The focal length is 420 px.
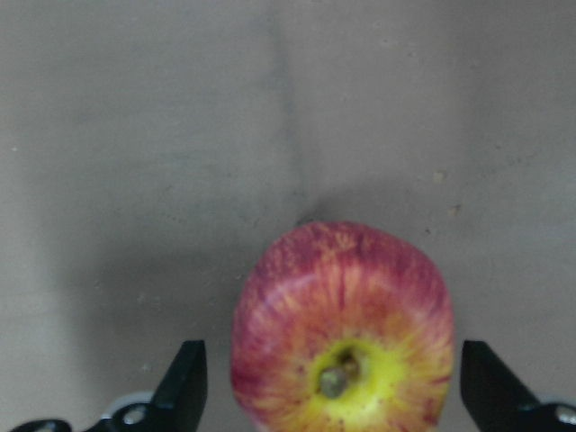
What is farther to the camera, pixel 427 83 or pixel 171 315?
pixel 171 315

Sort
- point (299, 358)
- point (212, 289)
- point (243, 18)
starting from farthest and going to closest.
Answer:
point (212, 289) > point (243, 18) > point (299, 358)

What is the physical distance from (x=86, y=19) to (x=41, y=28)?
1.6 cm

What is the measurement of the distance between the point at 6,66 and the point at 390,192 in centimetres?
14.2

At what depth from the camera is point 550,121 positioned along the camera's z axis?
145 millimetres

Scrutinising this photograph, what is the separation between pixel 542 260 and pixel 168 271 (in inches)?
5.53

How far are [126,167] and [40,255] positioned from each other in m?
0.051

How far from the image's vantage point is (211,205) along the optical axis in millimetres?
154

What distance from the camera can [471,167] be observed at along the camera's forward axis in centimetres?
14.9

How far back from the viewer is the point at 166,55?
14.3 cm

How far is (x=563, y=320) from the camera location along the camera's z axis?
0.161 m

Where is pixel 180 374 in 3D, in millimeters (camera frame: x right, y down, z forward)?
(-32, 44, 116)

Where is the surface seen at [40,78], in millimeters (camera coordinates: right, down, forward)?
(-89, -48, 146)

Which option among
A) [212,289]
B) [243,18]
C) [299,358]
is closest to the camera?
[299,358]

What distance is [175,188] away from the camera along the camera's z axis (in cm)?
15.3

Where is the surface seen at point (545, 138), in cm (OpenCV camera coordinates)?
(8.7, -2.7, 14.6)

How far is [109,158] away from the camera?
152 mm

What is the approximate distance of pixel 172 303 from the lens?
0.164 meters

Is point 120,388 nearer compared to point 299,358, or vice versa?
point 299,358

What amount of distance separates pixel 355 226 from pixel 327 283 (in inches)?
0.95

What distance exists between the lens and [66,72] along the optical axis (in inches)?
5.72

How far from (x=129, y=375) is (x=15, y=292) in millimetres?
56
